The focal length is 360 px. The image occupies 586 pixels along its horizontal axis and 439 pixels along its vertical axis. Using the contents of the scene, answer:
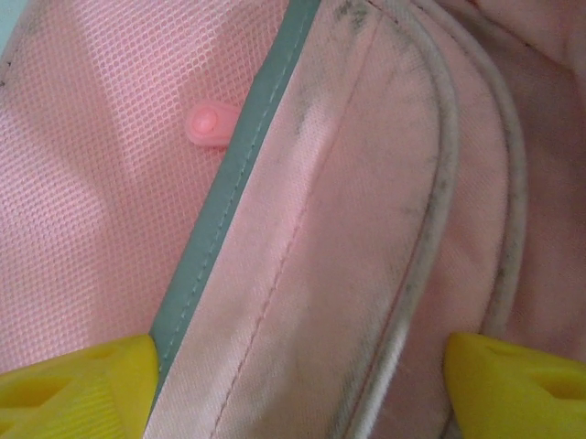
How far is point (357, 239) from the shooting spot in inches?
3.60

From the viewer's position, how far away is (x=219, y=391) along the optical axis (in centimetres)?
9.3

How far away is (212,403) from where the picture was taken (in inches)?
3.64

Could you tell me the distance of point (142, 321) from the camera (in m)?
0.108

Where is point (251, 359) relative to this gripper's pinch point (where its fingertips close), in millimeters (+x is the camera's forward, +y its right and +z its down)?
(0, -13, 2)

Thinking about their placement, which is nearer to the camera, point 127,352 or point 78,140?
point 127,352

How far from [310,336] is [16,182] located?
0.101m

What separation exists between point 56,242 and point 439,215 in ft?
0.362

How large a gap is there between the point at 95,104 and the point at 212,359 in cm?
8.4

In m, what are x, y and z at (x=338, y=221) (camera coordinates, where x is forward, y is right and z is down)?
(0.094, 0.012, 0.001)

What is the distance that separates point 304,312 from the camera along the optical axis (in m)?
0.093

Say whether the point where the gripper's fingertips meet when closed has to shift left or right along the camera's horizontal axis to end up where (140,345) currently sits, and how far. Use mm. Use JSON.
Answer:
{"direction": "left", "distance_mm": 39}

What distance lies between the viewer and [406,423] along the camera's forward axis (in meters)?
0.093

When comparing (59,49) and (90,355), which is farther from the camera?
(59,49)

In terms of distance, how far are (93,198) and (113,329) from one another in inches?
1.60

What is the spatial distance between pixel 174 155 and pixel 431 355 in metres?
0.092

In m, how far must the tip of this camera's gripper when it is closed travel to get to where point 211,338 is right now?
0.023

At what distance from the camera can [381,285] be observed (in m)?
0.087

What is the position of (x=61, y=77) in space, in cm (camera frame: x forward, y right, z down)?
(11.2, -7.3, -4.4)

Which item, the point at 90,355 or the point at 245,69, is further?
the point at 245,69

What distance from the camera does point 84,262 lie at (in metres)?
0.109

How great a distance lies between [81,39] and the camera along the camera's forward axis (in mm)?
110

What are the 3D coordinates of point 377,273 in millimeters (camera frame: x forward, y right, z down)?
(88, 21, 13)

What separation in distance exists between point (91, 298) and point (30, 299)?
0.059 ft
